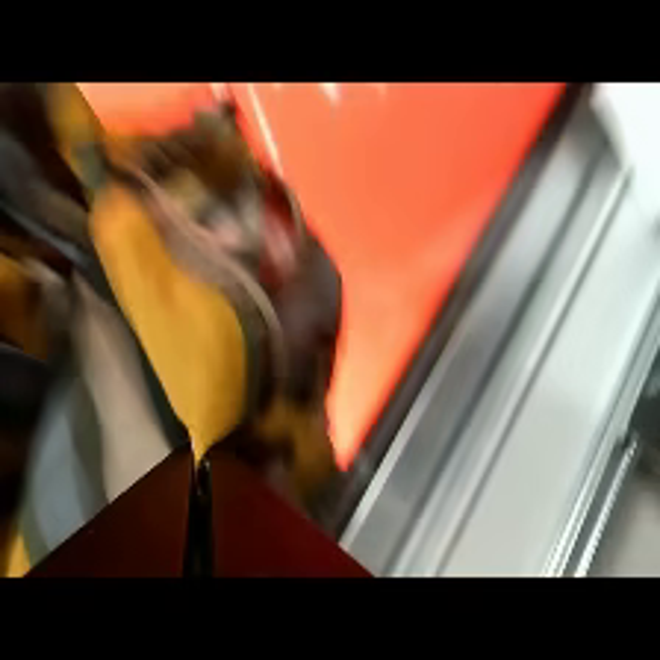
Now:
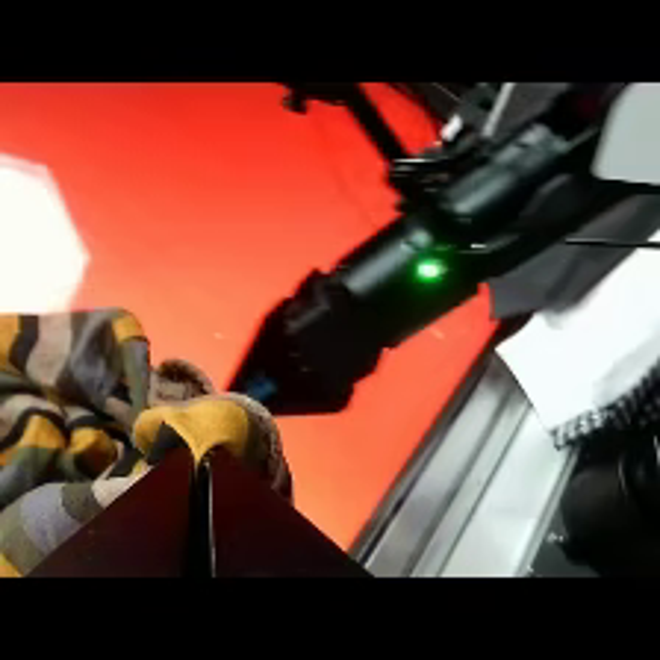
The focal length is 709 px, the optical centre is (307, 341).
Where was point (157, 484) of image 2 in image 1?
on the gripper
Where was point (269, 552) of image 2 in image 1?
on the gripper
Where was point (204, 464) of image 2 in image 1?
on the gripper
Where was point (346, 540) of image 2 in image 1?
[351, 419]
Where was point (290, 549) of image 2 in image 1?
on the gripper
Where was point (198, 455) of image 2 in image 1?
on the gripper
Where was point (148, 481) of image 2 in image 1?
on the gripper
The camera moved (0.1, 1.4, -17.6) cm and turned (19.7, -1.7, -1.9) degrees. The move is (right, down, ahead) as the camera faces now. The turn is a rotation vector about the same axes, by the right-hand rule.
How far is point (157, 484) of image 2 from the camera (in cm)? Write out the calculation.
Match in image 1: it moves with the camera, so can't triangulate
Depth by eye ≈ 13.2 cm
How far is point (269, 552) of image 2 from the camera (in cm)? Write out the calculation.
Match in image 1: it moves with the camera, so can't triangulate
Depth by eye ≈ 10.6 cm
